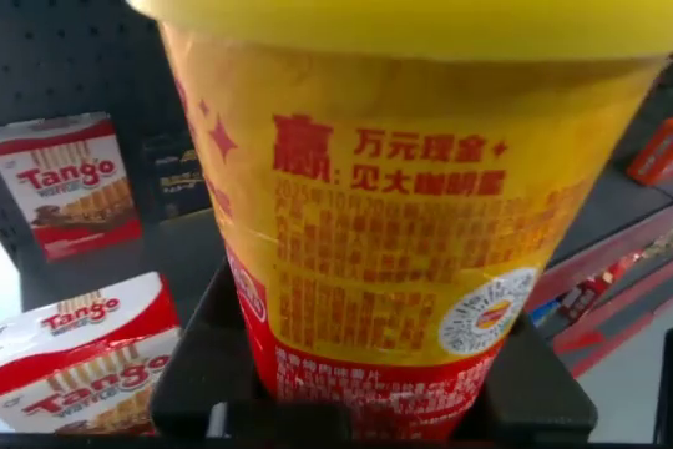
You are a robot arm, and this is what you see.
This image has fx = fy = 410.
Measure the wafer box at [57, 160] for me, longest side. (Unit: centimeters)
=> Maybe 12.8 cm.
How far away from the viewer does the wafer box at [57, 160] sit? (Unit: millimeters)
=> I'd estimate 337 mm.
